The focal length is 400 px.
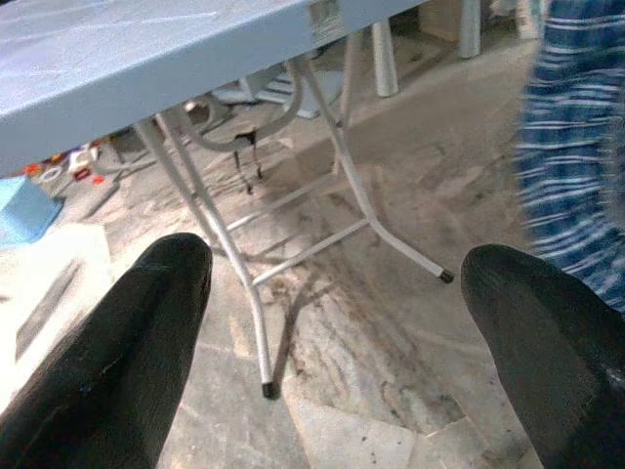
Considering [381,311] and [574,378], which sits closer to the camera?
[574,378]

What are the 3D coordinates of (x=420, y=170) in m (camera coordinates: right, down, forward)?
(0.321, -0.189, 1.227)

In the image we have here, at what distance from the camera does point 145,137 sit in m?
0.615

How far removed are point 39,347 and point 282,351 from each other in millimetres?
699

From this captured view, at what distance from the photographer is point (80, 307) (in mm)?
1151

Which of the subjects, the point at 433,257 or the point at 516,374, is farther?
the point at 433,257

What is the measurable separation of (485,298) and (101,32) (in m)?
0.458

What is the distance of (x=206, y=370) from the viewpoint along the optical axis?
3.022 ft

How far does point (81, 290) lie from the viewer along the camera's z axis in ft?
3.932

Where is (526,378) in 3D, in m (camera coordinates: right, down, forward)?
(0.040, 0.028, 0.076)

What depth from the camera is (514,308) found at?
79 millimetres

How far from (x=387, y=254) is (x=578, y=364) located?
0.984 meters

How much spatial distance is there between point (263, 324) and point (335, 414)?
240mm

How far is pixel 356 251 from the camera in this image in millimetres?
1063

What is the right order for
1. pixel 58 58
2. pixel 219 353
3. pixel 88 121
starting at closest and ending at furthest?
pixel 88 121 → pixel 58 58 → pixel 219 353

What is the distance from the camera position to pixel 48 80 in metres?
0.325

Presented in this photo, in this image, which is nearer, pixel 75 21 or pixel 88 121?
pixel 88 121

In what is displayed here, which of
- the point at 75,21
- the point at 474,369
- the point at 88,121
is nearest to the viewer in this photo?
the point at 88,121

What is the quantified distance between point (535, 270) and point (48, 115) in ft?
1.123

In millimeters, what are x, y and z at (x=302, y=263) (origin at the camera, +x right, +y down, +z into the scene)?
(-37, 84, 1078)

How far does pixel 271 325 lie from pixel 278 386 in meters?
0.153

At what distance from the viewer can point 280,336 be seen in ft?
3.090

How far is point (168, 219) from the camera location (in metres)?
1.344
